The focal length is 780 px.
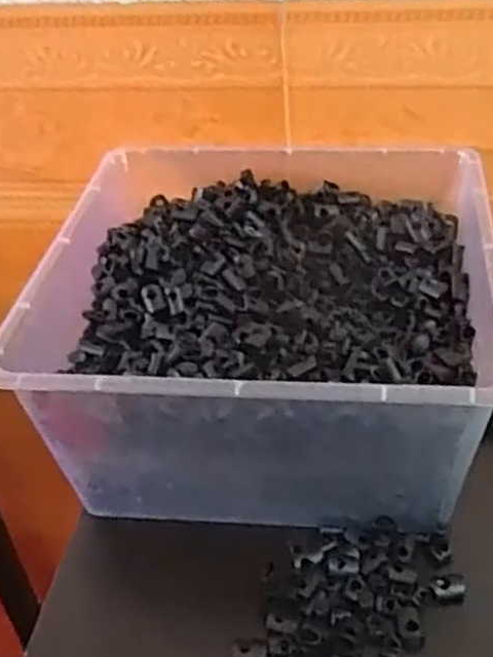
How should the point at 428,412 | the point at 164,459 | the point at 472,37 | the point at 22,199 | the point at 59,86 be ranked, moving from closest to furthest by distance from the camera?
the point at 428,412, the point at 164,459, the point at 472,37, the point at 59,86, the point at 22,199

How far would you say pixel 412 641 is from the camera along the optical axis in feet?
1.427

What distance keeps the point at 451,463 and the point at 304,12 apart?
34.0 cm

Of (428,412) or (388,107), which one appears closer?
(428,412)

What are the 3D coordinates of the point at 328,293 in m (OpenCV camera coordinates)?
(0.060, -0.025, 0.569)

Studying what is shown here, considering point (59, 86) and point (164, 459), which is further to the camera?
point (59, 86)

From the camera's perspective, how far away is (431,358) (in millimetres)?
487

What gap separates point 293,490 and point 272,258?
0.589 ft

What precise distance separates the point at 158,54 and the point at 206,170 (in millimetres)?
97

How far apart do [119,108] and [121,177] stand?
2.10 inches

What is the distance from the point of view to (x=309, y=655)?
427 millimetres

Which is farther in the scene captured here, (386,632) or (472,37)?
(472,37)

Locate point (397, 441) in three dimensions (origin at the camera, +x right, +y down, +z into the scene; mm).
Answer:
(87, 65, 443)

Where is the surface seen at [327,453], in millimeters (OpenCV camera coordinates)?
(48, 74, 457)

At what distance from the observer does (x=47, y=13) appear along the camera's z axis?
608mm

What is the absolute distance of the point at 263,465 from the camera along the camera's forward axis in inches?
18.48

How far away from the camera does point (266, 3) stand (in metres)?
0.578

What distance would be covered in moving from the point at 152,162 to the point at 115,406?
26.9 cm

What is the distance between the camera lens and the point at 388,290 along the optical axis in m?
0.565

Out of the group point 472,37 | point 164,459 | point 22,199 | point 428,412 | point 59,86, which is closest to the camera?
point 428,412

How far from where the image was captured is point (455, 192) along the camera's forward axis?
61.2cm

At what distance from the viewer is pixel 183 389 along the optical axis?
0.424 meters

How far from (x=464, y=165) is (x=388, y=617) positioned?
0.343 meters
